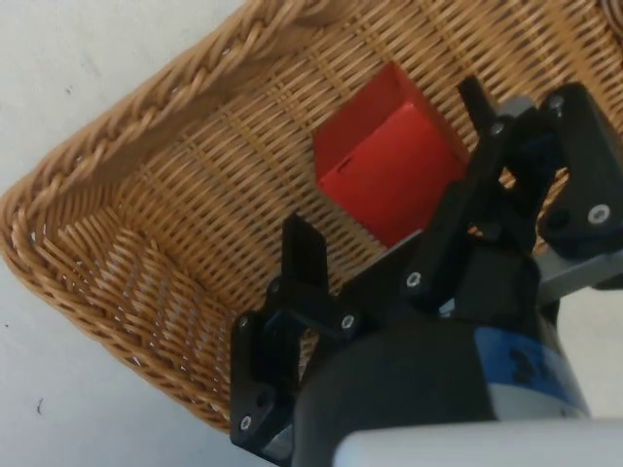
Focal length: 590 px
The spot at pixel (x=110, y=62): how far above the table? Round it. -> 0 centimeters
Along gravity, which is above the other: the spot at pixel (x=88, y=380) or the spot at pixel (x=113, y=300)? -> the spot at pixel (x=113, y=300)
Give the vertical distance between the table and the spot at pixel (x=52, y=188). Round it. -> 6 centimeters
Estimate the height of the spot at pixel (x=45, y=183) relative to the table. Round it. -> 6 centimeters
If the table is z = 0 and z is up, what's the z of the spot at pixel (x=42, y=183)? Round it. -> 6 centimeters
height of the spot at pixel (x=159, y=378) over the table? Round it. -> 7 centimeters
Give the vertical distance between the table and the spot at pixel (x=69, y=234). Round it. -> 4 centimeters
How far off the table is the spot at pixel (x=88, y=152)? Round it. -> 6 centimeters
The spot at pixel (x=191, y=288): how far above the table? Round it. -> 2 centimeters
